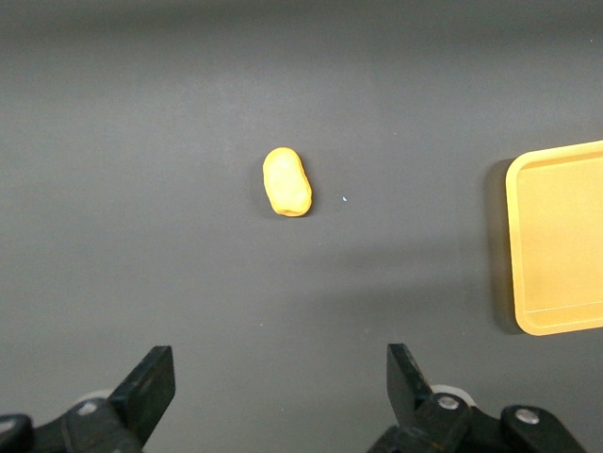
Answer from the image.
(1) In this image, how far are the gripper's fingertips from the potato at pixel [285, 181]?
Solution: The gap is 34.2 centimetres.
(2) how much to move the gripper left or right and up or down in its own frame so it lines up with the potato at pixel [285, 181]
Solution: Go 1.5 centimetres to the left and 9.8 centimetres up.
